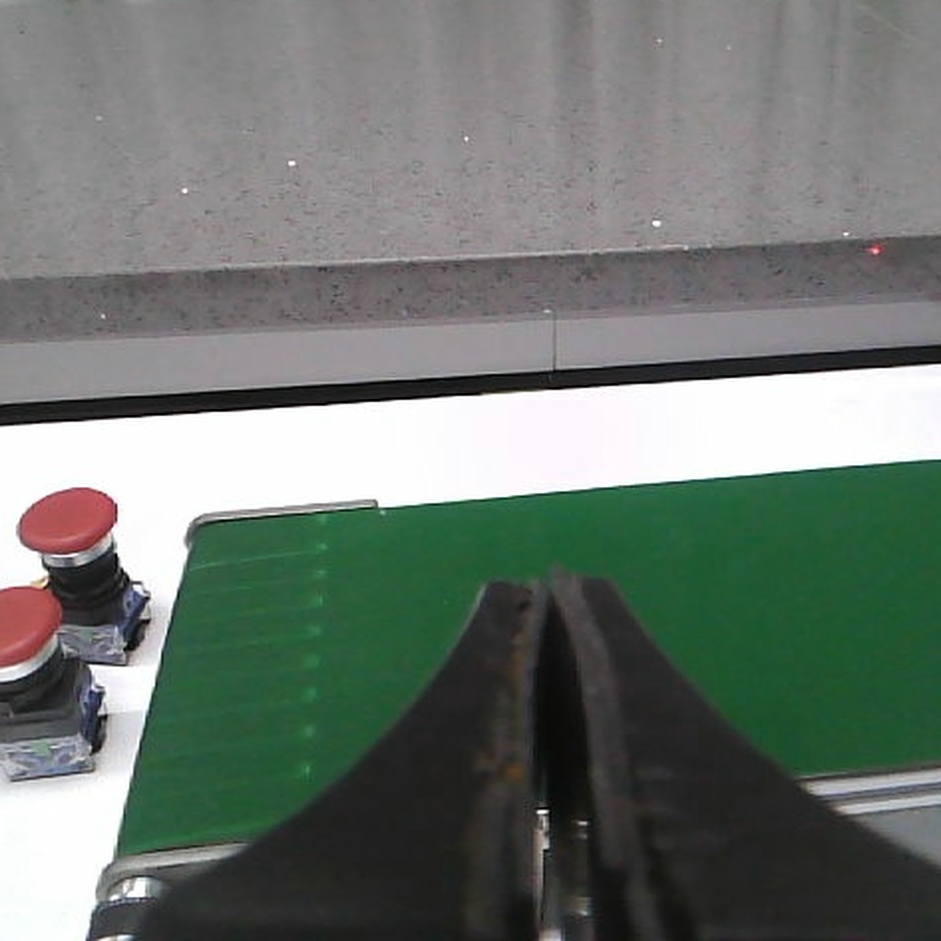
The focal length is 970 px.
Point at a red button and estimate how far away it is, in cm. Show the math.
Location: (68, 522)
Edge pixels: (20, 521), (114, 521)
Size in pixels = 114 - 20 = 94 px
Real size ~ 3.7 cm
Distance = focal length * real size / size in pixels = 970 * 3.7 / 94 = 38.2 cm
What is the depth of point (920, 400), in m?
0.603
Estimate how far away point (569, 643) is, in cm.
10.1
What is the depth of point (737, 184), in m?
0.637
